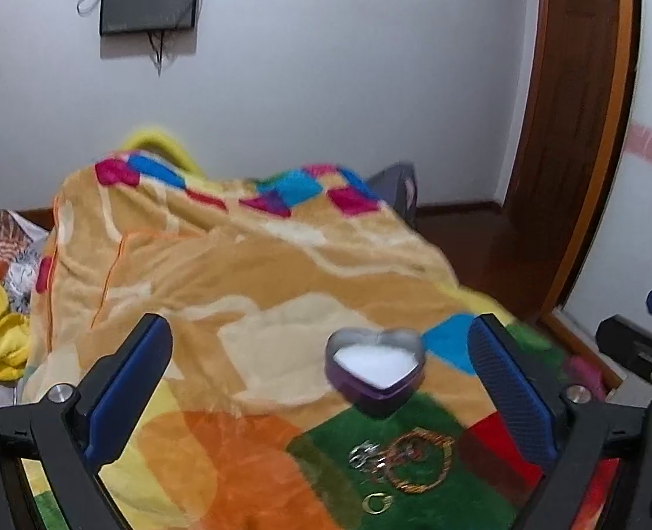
Question: Do you think pixel (361,372) or pixel (236,161) is closer to the camera? Use a full sentence.
Answer: Weighing pixel (361,372) against pixel (236,161) for camera distance, the nearer is pixel (361,372).

Question: Do you think pixel (487,192) or pixel (256,224) is closer to the camera? Use a full sentence.
Answer: Weighing pixel (487,192) against pixel (256,224) for camera distance, the nearer is pixel (256,224).

Question: Do you think pixel (591,358) or pixel (480,267) is closer to the camera? Use a full sentence.
Answer: Weighing pixel (591,358) against pixel (480,267) for camera distance, the nearer is pixel (591,358).

Question: Check: pixel (313,34) nearer than 2 meters to camera?
Answer: Yep.

Question: I'm wondering how far pixel (236,161) is from pixel (487,192). Give it in metres. No need to be exact. Use a full sentence.
Answer: The straight-line distance between pixel (487,192) and pixel (236,161) is 1.6 meters.

